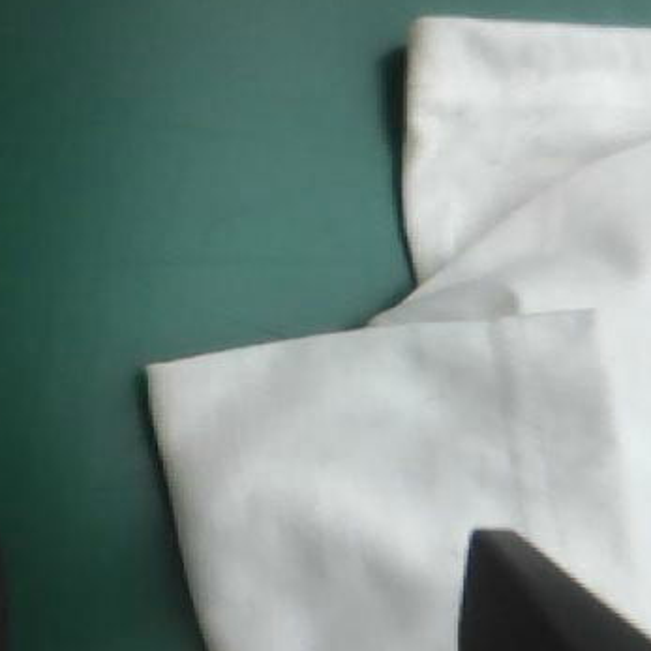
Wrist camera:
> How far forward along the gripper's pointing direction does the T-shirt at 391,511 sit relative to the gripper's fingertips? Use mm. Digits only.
76
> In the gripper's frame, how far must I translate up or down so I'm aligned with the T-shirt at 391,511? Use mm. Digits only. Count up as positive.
-33
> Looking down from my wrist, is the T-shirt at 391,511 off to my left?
No.
